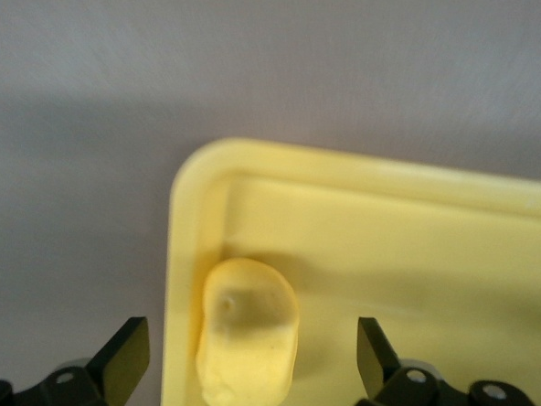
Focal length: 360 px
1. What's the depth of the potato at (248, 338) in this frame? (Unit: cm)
19.5 cm.
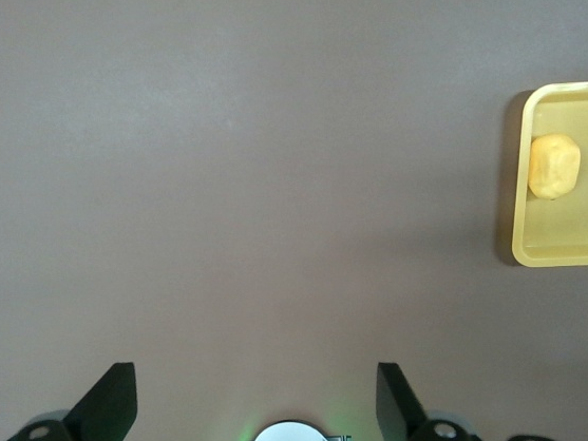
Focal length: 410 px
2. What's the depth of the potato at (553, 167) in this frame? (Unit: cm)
57.5 cm.
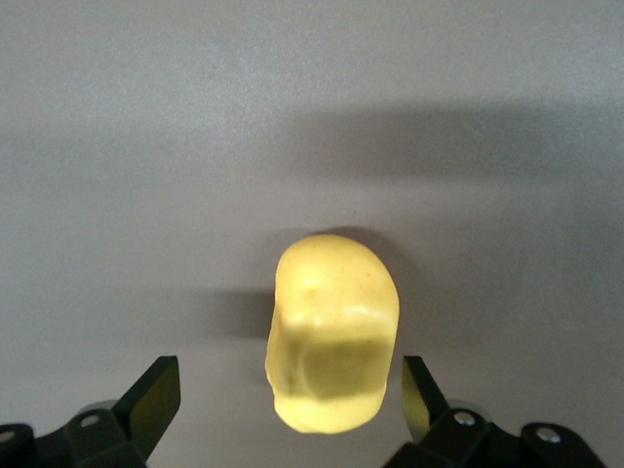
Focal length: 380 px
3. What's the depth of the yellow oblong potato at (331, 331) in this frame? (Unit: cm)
14.3 cm.
